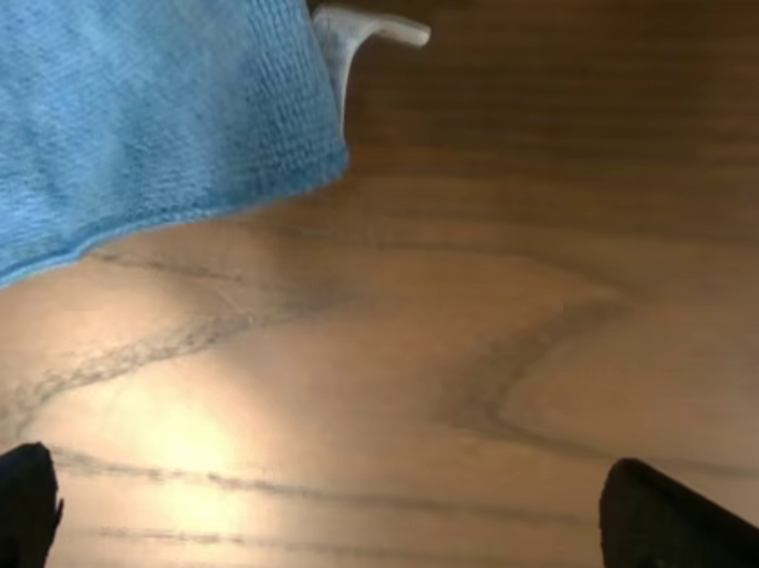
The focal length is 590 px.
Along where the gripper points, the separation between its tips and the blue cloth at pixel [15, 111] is 86 mm.
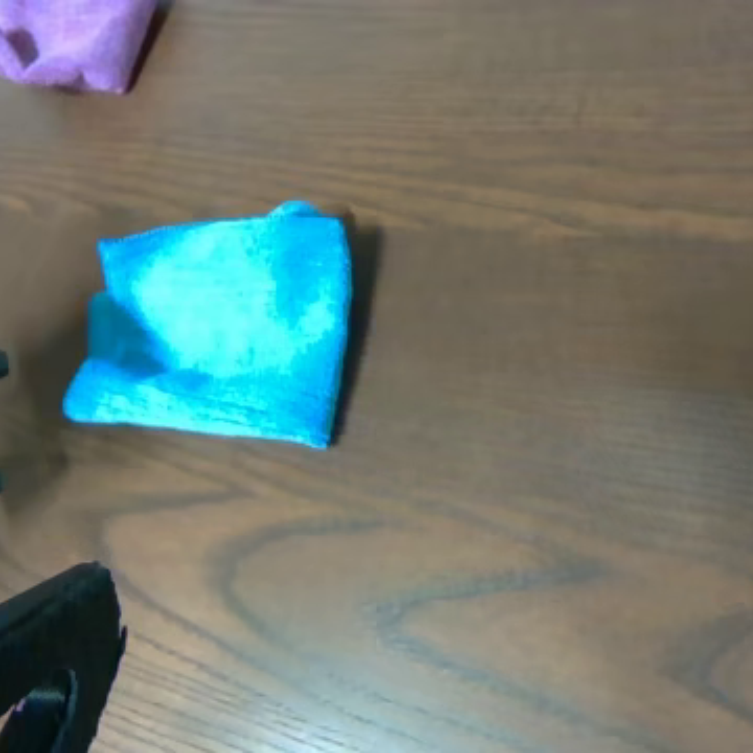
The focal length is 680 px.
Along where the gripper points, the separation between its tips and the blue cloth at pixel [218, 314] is 300 mm.
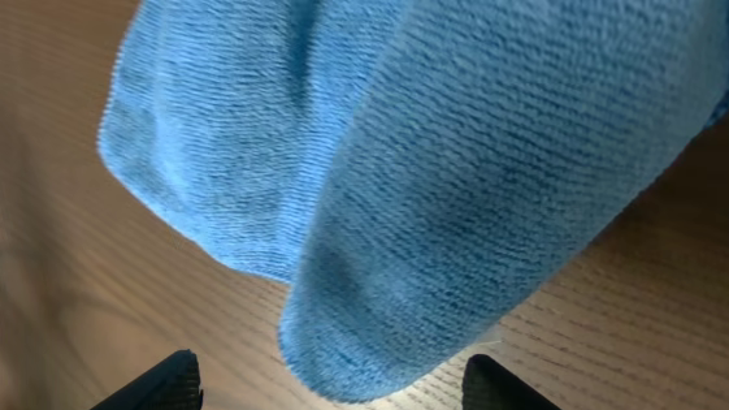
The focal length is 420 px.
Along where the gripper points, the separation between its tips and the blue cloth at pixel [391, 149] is 22 mm.
